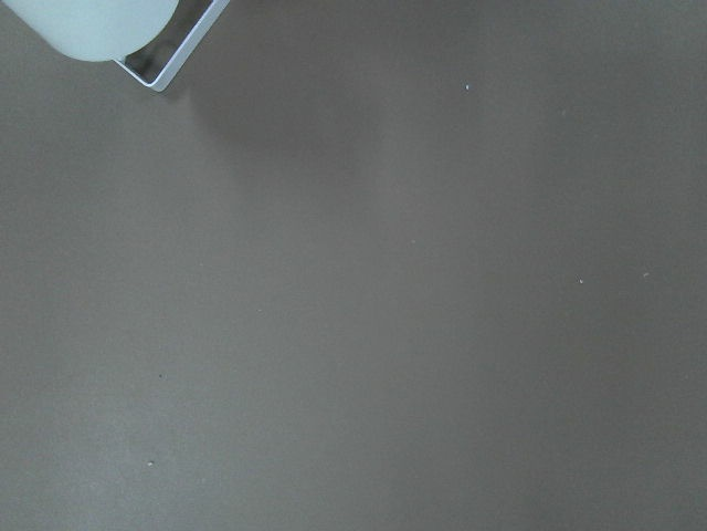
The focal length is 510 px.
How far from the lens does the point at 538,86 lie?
0.999 ft

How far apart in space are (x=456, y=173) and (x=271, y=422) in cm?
20.0

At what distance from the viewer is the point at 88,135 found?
0.320m

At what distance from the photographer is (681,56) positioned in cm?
29.9

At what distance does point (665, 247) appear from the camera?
1.029ft

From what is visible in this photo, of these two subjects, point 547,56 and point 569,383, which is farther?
point 569,383

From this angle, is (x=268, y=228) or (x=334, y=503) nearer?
(x=268, y=228)

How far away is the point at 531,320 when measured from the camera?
323mm

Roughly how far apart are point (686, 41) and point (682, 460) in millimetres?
260

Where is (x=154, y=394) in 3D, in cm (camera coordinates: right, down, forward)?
(-13.3, 8.3, 34.1)

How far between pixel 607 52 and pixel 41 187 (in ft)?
1.168

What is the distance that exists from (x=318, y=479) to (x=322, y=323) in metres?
0.107

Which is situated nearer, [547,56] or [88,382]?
[547,56]

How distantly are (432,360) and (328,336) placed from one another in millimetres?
68

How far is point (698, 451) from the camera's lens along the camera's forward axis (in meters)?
0.330

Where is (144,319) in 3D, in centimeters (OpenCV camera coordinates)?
(-13.7, 3.3, 33.4)

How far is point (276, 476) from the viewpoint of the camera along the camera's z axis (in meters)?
0.345

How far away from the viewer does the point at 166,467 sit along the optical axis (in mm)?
348

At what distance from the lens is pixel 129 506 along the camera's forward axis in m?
0.353

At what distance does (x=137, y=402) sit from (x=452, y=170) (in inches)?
10.01

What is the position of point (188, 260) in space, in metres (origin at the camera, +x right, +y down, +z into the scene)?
(-0.106, -0.005, 0.328)
